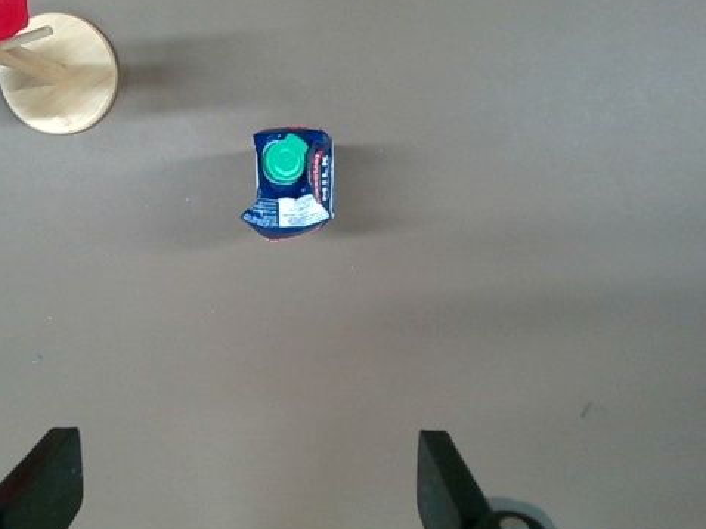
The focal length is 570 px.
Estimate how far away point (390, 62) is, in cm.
59.5
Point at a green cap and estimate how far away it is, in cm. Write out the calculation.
Pixel: (285, 154)
Endpoints: (285, 136), (285, 183)
Size in the image = 183 - 136 = 47 px
Physical size ≈ 3.6 cm
Depth = focal length * physical size / size in the image = 570 * 3.6 / 47 = 43.7 cm
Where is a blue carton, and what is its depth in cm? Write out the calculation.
Pixel: (291, 206)
Endpoints: (285, 236), (294, 127)
Size in the image = sqrt((294 - 285)^2 + (236 - 127)^2) = 109 px
Physical size ≈ 8.1 cm
Depth = focal length * physical size / size in the image = 570 * 8.1 / 109 = 42.4 cm
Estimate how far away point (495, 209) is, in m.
0.612
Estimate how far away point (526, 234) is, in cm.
61.5
